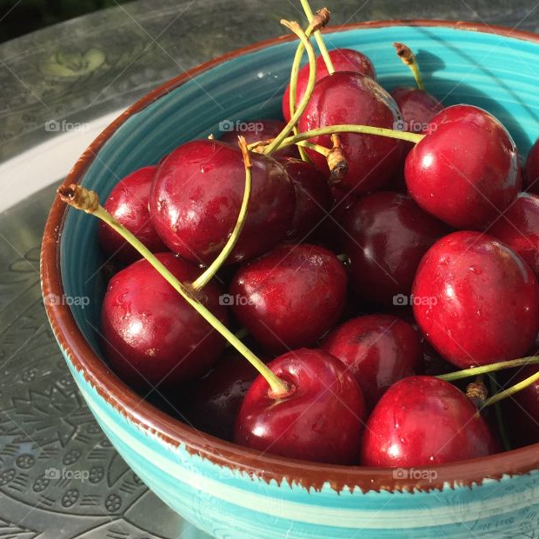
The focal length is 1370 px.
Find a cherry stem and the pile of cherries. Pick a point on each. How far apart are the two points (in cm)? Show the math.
Cherry stem: pixel (182, 290), depth ≈ 27.0 cm
Pile of cherries: pixel (386, 274), depth ≈ 29.7 cm
Gap across the image ≈ 4.0 cm
Depth gap = 29.7 - 27.0 = 2.7 cm
Total distance = sqrt(gap across the image^2 + depth gap^2) = sqrt(4.0^2 + 2.7^2) = 4.8 cm
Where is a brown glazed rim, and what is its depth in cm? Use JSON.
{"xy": [458, 469], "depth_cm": 23.4}
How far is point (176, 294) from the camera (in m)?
0.28
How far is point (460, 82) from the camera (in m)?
0.34
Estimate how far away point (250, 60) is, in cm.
33.3
